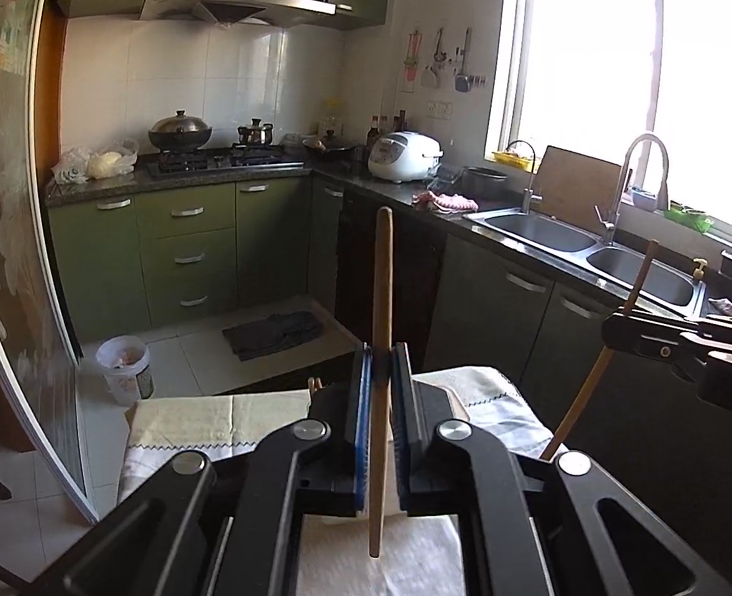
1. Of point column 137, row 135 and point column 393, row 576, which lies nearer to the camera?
point column 393, row 576
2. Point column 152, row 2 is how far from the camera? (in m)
1.09
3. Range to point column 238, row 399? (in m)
0.53
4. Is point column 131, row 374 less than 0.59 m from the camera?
no
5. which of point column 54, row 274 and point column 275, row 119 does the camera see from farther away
point column 275, row 119
